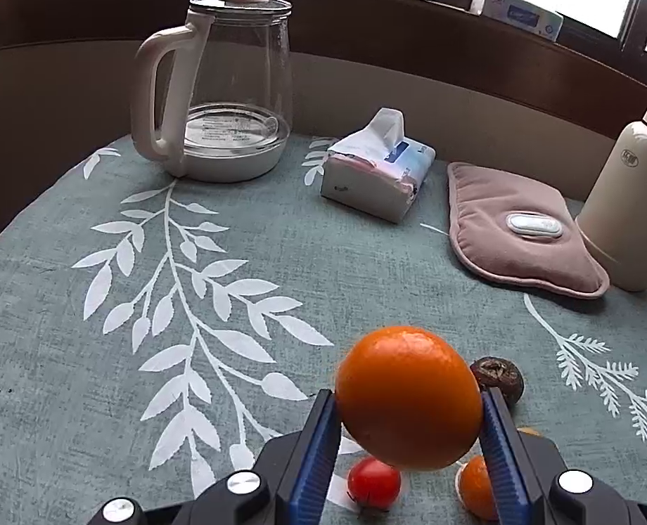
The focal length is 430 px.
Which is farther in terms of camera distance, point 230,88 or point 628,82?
point 628,82

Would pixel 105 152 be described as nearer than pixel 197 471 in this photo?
No

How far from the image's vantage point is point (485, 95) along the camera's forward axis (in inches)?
22.95

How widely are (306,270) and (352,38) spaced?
15.52 inches

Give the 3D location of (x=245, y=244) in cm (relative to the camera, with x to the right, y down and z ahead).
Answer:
(-6.5, -1.5, 35.7)

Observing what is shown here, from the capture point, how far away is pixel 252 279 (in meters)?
0.33

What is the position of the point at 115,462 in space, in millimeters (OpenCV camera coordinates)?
(-116, 102, 195)

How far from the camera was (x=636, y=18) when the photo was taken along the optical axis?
21.49 inches

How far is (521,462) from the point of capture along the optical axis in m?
0.07

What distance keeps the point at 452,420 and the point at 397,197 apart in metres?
0.34

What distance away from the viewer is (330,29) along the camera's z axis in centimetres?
55.5

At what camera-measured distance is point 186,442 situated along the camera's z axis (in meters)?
0.21

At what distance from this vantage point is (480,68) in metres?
0.56

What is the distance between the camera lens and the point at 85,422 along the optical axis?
209 mm

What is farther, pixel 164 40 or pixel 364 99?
pixel 364 99

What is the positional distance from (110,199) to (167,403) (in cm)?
22.8

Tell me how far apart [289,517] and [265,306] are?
242 millimetres

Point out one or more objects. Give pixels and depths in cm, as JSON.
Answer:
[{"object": "tablecloth", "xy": [62, 353], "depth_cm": 24.0}]
